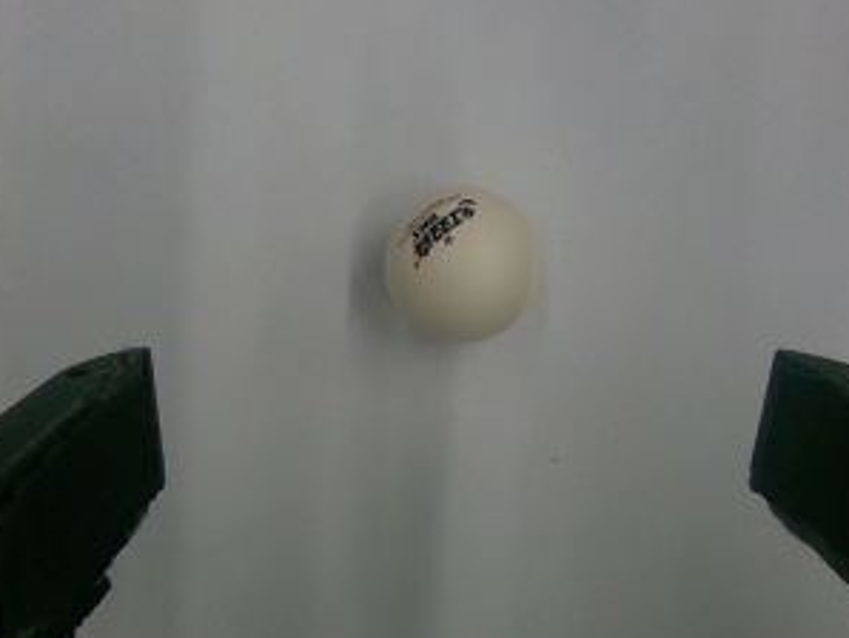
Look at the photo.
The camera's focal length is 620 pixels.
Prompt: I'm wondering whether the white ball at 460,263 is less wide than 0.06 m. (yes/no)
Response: Yes.

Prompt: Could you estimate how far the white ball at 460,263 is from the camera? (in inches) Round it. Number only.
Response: 6

